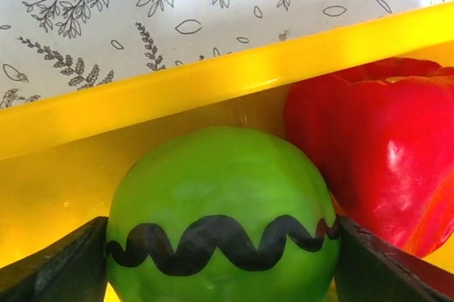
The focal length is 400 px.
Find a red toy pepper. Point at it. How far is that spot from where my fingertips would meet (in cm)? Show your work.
Where the fingertips would meet: at (220, 226), depth ≈ 14.9 cm
Red toy pepper: at (392, 121), depth ≈ 12.4 cm
Ahead = object depth - fingertip depth = 12.4 - 14.9 = -2.5 cm
Right of the fingertips ≈ 5.4 cm
Down from the fingertips ≈ -3.6 cm
Distance = sqrt(ahead^2 + right^2 + down^2) = sqrt((-2.5)^2 + 5.4^2 + (-3.6)^2) = 7.0 cm
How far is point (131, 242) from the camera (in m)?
0.11
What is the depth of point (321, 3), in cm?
17.4
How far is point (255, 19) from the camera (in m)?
0.17
